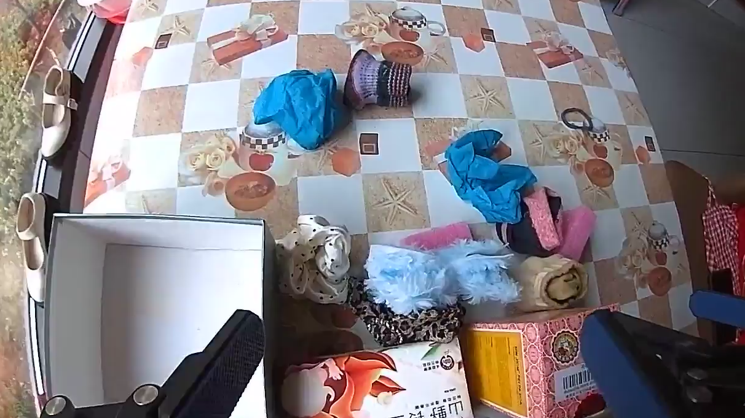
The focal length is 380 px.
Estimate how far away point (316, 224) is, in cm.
30.2
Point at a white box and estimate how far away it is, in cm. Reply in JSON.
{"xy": [139, 292], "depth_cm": 28.8}
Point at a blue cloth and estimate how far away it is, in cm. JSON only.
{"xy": [487, 195], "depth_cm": 36.6}
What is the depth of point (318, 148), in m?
0.380
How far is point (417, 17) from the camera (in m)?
0.466
